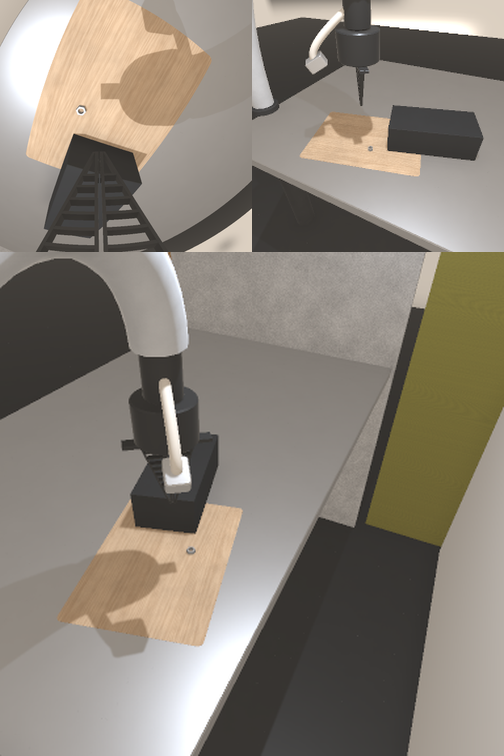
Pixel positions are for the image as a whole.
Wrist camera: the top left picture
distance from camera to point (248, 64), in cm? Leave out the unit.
23.6
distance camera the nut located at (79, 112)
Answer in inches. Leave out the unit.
8.9
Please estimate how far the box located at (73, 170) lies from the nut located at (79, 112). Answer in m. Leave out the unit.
0.086
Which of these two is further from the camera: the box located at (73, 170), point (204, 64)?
point (204, 64)
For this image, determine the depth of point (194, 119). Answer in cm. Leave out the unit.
27.2
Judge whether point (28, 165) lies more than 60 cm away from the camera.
Nope
